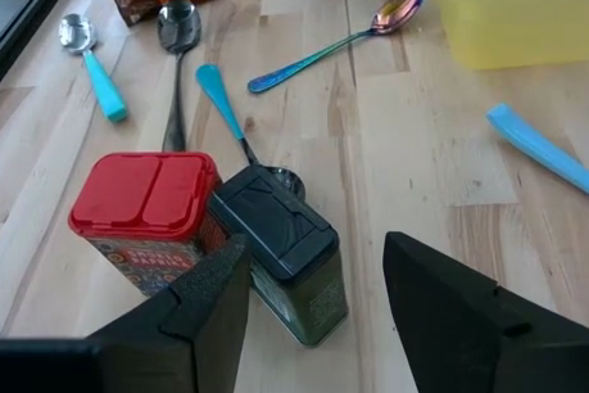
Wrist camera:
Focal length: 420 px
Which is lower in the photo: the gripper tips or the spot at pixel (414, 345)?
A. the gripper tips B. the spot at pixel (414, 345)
B
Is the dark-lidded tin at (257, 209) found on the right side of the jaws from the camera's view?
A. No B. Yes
A
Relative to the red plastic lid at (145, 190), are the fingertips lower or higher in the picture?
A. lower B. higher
A
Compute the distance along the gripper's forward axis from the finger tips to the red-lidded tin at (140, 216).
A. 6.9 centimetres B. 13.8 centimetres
A
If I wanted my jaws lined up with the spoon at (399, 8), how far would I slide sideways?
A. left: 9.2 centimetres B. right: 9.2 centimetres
B
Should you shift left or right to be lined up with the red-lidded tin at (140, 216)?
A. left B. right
A
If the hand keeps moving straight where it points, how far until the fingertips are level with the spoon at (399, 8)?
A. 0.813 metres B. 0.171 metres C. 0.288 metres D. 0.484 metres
C
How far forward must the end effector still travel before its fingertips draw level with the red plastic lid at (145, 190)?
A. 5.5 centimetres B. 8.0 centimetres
B
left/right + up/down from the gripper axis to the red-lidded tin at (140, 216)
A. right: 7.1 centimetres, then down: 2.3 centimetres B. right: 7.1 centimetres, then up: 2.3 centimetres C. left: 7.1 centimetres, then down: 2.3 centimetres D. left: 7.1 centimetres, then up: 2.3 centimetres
C
